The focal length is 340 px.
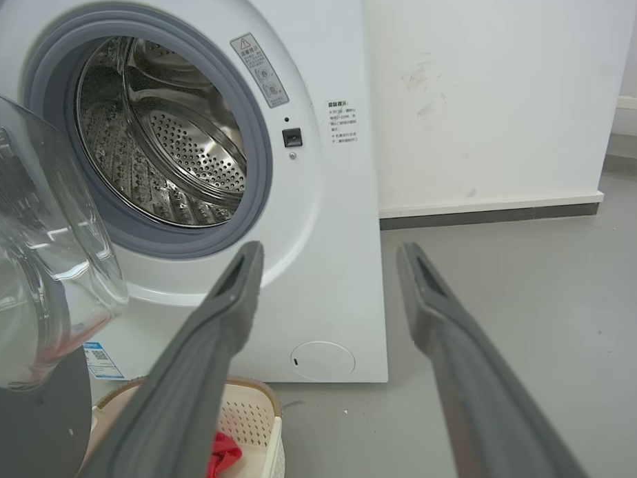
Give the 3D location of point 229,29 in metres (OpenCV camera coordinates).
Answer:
(-0.097, -0.229, 0.364)

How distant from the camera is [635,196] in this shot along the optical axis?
107.1 cm

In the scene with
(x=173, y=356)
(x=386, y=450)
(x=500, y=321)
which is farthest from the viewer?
(x=500, y=321)

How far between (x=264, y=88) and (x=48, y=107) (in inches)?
12.06

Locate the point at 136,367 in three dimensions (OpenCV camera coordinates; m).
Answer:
(-0.363, 0.256, 0.679)

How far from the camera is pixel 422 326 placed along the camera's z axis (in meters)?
0.089

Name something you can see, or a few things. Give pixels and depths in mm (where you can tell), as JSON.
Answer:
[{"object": "drum", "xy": [174, 146], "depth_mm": 851}, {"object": "grey rubber ring", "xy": [257, 188]}, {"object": "warning sticker", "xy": [260, 70], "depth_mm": 383}]

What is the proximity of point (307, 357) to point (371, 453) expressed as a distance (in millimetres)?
185

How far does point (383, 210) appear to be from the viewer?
1.095 meters

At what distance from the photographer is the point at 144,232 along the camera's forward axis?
55.1cm

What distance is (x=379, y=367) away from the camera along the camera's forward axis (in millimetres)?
604

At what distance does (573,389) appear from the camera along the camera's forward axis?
58.7cm

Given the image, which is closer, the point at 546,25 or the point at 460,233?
the point at 546,25

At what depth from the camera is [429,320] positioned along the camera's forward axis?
0.087 metres

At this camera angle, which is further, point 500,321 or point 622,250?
point 622,250

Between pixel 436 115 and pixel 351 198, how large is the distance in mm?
640

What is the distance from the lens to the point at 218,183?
2.949ft

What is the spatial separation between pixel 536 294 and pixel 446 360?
87.0 centimetres
